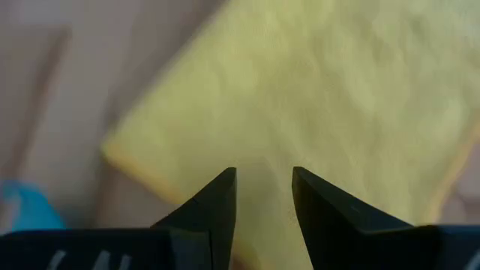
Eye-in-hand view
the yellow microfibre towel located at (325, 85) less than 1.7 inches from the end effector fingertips no
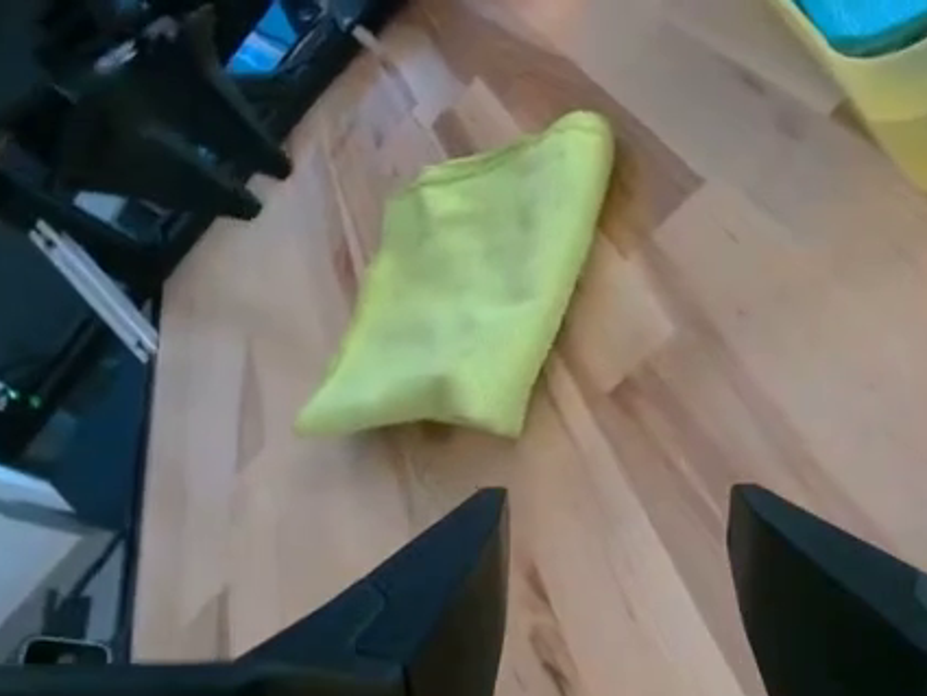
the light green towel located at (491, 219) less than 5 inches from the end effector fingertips no
